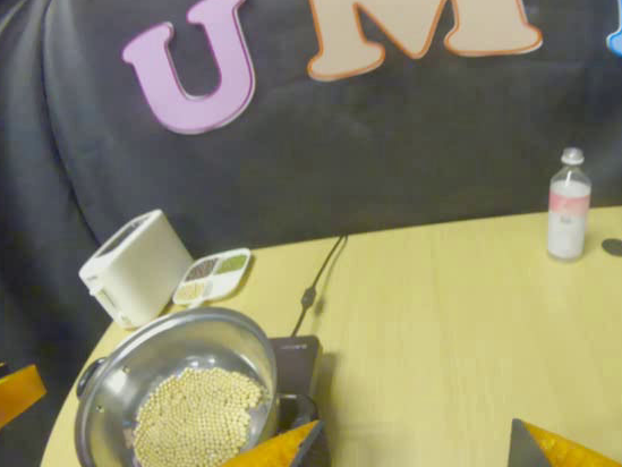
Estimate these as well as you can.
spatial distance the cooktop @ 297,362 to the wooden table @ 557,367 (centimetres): 30.2
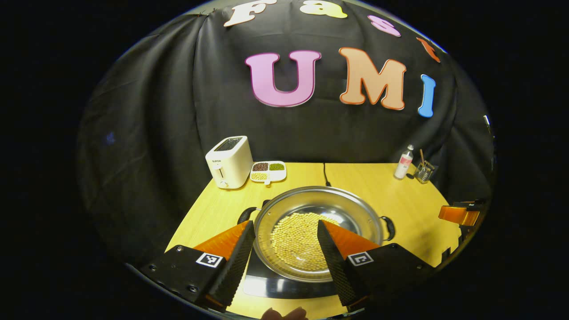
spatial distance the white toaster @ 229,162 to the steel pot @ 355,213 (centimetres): 42.9
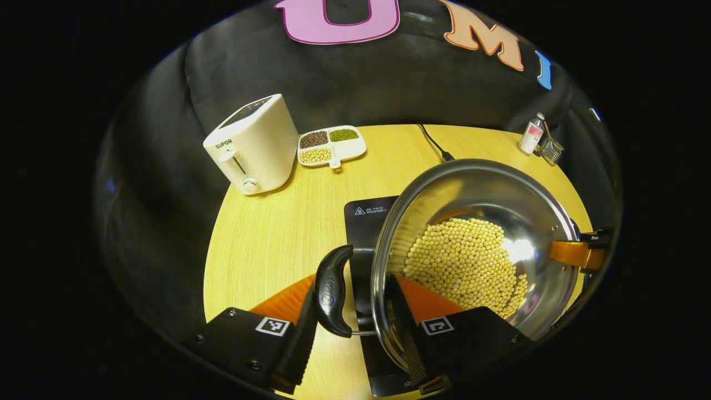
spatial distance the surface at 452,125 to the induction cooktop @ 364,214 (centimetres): 49.8
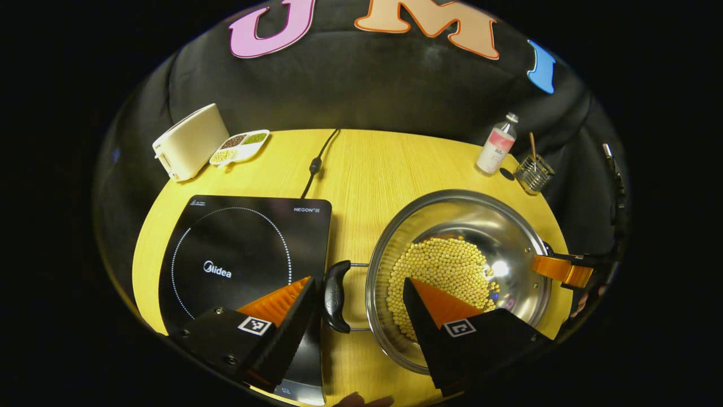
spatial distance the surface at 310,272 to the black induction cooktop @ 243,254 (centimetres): 8.6
